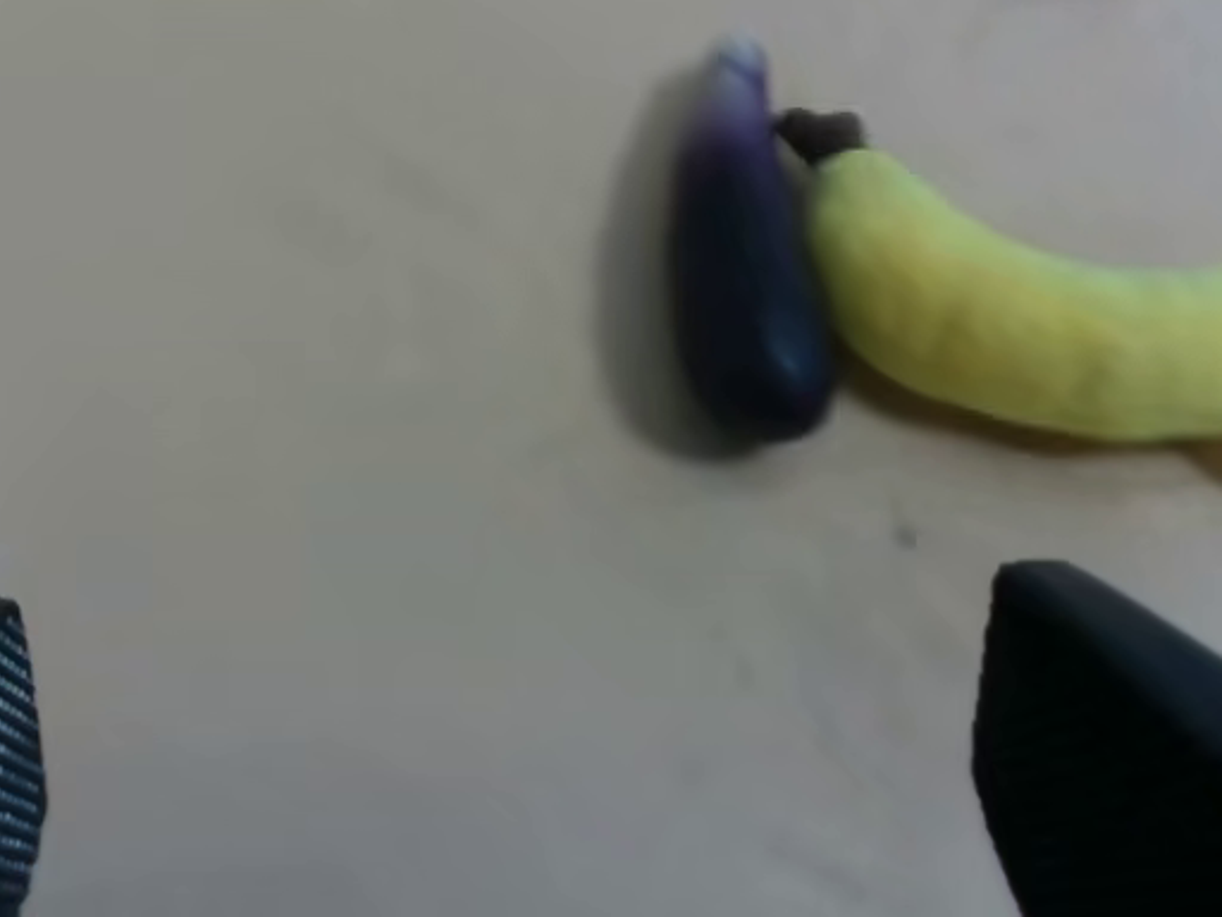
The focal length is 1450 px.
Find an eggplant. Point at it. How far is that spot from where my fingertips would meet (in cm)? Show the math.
Where the fingertips would meet: at (509, 686), depth ≈ 12.0 cm
Eggplant: at (745, 278), depth ≈ 40.4 cm
Ahead = object depth − fingertip depth = 40.4 − 12.0 = 28.4 cm
Right of the fingertips ≈ 7.4 cm
Down from the fingertips ≈ -4.7 cm
Straight-line distance = √(ahead² + right² + down²) = √(28.4² + 7.4² + (-4.7)²) = 29.7 cm
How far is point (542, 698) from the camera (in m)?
0.374
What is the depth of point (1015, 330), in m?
0.393
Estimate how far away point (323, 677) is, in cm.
37.5
